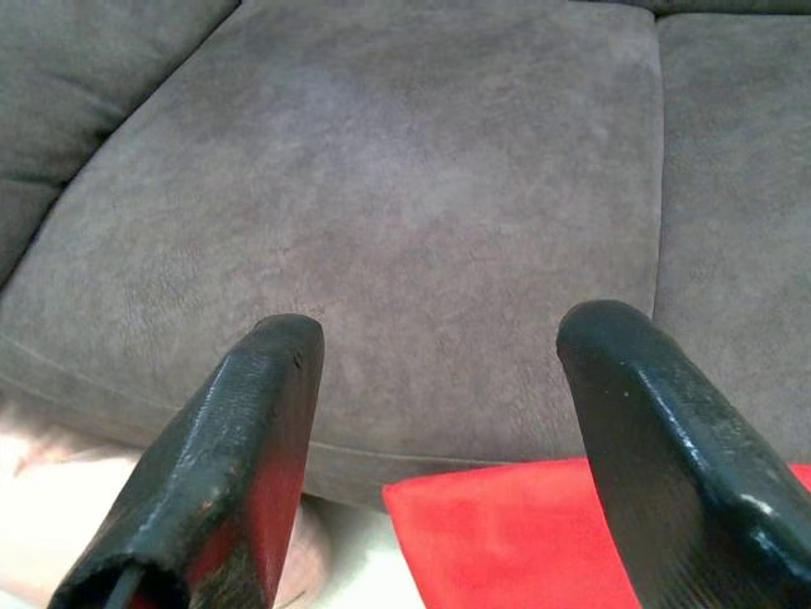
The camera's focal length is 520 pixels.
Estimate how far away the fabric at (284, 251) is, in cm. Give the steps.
Real size ≈ 46.4 cm
Opposite edges: (32, 249), (657, 255)
Size in the image = sqrt((657 - 32)^2 + (255 - 249)^2) = 625 px
Distance from the camera = focal length * real size / size in the image = 520 * 46.4 / 625 = 38.6 cm
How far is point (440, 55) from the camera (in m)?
0.462
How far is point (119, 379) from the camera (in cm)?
36.9
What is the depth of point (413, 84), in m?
0.437
